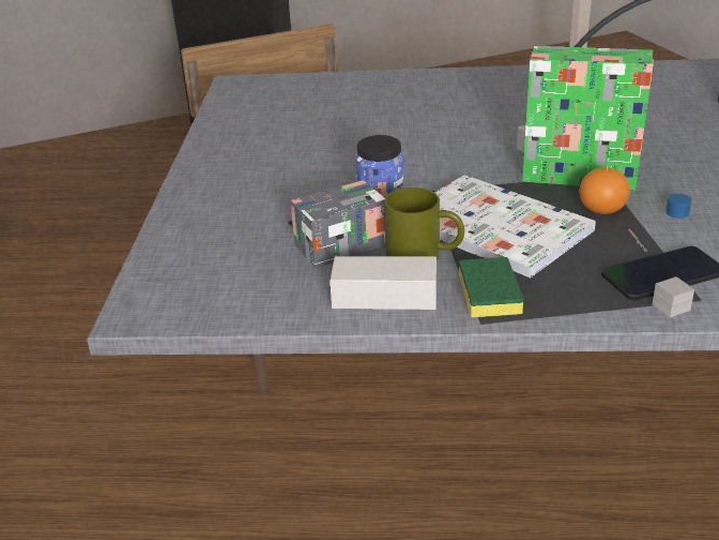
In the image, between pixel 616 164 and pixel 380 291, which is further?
pixel 616 164

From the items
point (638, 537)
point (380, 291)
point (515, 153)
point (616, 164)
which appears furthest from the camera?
point (638, 537)

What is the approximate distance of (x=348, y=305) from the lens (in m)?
1.170

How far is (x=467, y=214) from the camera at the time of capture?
1.335 metres

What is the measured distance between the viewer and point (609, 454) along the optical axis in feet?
7.129

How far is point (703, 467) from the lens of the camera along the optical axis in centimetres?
212.6

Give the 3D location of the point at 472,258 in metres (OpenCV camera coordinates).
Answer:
(0.161, -0.016, 1.263)

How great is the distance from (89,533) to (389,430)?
0.772m

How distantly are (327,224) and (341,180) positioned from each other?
26.8cm

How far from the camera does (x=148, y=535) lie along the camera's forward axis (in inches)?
79.41

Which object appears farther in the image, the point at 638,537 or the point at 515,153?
the point at 638,537

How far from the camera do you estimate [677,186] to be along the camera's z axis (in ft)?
4.642

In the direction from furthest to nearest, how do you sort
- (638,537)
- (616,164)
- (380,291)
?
(638,537) → (616,164) → (380,291)

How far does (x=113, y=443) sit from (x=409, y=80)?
120.1 cm

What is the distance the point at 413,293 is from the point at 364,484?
1.087m

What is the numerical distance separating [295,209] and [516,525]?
1086 millimetres

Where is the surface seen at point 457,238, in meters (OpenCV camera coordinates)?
(0.137, -0.044, 1.236)

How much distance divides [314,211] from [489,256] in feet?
0.841

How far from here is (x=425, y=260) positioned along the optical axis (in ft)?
3.871

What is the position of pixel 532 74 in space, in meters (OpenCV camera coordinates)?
(0.263, -0.298, 1.353)

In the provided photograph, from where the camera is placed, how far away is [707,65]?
6.057 ft

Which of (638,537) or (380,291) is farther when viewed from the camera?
(638,537)

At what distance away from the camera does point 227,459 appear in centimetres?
221.2
